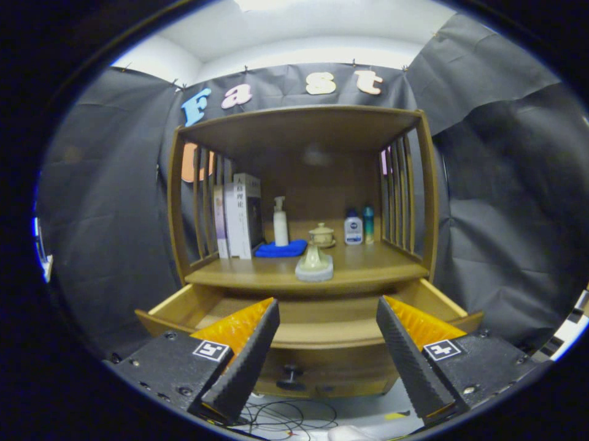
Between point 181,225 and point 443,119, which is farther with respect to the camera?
point 443,119

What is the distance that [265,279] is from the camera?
38.4cm

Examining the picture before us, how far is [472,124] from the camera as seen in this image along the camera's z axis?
506mm

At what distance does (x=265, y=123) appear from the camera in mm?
390

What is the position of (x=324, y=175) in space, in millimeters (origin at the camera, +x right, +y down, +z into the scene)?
(98, -178, 658)

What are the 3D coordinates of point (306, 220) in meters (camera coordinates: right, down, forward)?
(0.041, 0.001, 0.680)

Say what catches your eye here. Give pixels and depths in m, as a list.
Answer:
- countertop [362,263]: 0.429 m
- pale lidded dish [322,237]: 0.603 m
- wooden cabinet [300,184]: 0.672 m

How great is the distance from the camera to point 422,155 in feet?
1.02

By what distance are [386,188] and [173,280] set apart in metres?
1.36

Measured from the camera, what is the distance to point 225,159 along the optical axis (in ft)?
2.12

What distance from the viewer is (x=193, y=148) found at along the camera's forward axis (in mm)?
1074

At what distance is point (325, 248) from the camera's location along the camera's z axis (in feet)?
2.02

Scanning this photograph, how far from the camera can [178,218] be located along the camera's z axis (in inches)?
15.05

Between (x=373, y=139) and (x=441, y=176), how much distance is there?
23.53 inches

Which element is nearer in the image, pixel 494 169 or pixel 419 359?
pixel 419 359

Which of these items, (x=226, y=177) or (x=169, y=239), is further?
(x=169, y=239)

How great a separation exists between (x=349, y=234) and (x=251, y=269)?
0.35 meters

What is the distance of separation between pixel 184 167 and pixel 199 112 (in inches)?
18.39
